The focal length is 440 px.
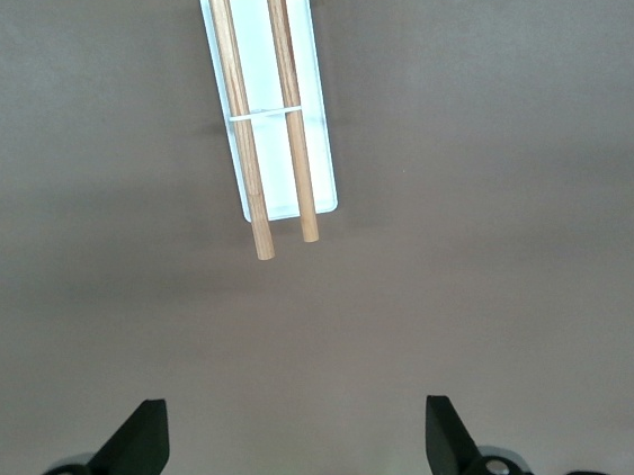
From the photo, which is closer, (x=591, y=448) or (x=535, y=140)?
(x=535, y=140)

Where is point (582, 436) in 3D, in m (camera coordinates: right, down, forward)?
(0.380, 0.284, 0.608)

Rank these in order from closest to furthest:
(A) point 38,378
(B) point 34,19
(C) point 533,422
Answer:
(B) point 34,19 < (A) point 38,378 < (C) point 533,422

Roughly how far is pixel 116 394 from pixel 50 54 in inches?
15.92

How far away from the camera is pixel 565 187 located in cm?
50.1

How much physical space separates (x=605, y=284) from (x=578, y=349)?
0.095 m

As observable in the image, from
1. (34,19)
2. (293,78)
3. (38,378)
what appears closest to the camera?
(293,78)

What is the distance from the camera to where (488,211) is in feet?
1.662

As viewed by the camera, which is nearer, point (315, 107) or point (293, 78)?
point (293, 78)

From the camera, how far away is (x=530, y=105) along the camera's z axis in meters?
0.473

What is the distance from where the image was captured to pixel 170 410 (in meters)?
0.571

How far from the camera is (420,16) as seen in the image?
0.444 metres

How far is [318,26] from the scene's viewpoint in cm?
44.4

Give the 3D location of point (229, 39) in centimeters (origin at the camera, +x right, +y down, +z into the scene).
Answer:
(-6.5, -14.6, 32.3)

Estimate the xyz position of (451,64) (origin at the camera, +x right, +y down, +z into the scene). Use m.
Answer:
(0.142, -0.183, 0.458)

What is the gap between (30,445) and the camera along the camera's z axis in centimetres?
57.9

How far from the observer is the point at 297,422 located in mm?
584

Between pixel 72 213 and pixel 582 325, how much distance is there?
63.9cm

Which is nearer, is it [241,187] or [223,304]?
[241,187]

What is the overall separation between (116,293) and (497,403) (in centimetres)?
51.4

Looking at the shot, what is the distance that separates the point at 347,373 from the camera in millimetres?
564

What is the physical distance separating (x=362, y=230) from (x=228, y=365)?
0.242m

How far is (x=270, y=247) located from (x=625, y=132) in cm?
42.4
